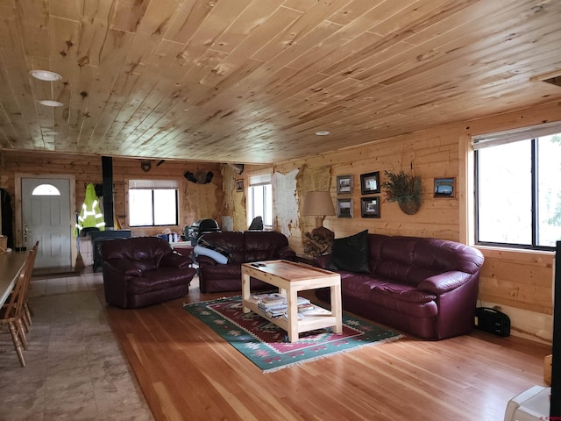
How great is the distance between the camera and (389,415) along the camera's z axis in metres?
2.39

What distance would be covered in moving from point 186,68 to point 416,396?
2706mm

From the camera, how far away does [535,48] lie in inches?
88.3

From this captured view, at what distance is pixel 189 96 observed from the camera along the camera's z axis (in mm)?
3072

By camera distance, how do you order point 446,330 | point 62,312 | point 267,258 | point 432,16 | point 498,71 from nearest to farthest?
point 432,16 < point 498,71 < point 446,330 < point 62,312 < point 267,258

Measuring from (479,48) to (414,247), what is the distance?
270 centimetres

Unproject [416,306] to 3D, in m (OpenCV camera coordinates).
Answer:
(1.32, 0.93, 3.67)

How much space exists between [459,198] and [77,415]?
405 cm

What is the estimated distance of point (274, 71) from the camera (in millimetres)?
2535

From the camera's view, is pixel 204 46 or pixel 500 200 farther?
pixel 500 200

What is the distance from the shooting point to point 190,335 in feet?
12.7

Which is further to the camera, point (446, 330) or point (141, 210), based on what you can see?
point (141, 210)

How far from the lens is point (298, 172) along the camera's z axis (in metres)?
7.07

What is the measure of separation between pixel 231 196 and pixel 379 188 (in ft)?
16.4

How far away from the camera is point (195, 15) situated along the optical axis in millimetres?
1781

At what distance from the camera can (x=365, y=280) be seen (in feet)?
14.6

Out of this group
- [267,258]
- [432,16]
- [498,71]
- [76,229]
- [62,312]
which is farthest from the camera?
[76,229]

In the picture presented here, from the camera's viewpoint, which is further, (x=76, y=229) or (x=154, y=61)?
(x=76, y=229)

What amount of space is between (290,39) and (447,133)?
9.85ft

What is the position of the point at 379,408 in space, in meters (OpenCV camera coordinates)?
(0.65, 1.29, 2.48)

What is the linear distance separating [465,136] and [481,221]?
37.9 inches

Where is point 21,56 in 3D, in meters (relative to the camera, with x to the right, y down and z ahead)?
(-1.51, -0.90, 2.21)

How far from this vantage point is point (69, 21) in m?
1.80
